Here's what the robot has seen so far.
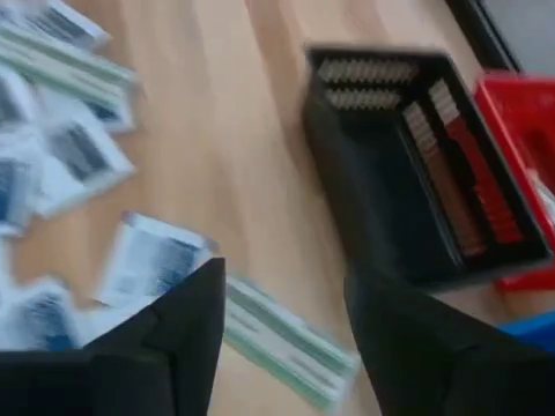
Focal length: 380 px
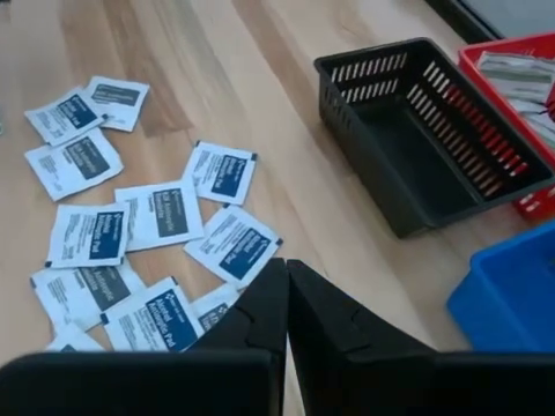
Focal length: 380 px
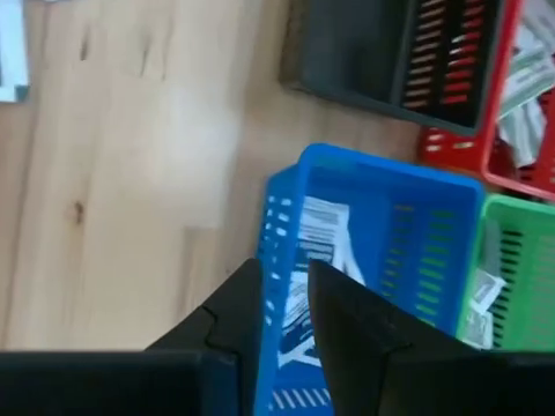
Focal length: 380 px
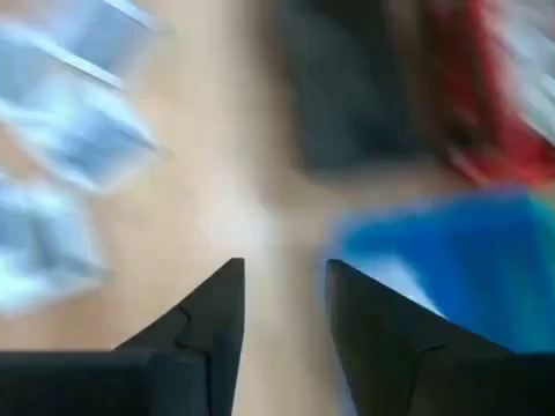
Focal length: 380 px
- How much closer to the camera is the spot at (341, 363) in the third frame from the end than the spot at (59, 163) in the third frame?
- 4.1 in
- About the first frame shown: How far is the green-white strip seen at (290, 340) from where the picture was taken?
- 8.1 in
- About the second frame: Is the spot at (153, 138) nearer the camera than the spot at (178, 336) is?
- no
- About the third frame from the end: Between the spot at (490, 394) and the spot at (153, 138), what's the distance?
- 11.5 in
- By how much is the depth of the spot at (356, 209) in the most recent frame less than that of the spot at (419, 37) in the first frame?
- 5.1 in
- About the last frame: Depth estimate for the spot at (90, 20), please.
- 7.8 in
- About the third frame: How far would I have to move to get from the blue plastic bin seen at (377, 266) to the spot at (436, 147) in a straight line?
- 3.3 in
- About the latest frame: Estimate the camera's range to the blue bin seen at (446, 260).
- 9.1 in
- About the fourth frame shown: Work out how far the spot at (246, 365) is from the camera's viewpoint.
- 7.9 in
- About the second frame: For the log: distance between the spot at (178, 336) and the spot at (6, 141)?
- 8.0 in
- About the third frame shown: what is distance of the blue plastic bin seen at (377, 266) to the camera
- 9.9 in
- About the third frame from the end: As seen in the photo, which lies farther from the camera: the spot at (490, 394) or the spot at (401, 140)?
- the spot at (401, 140)
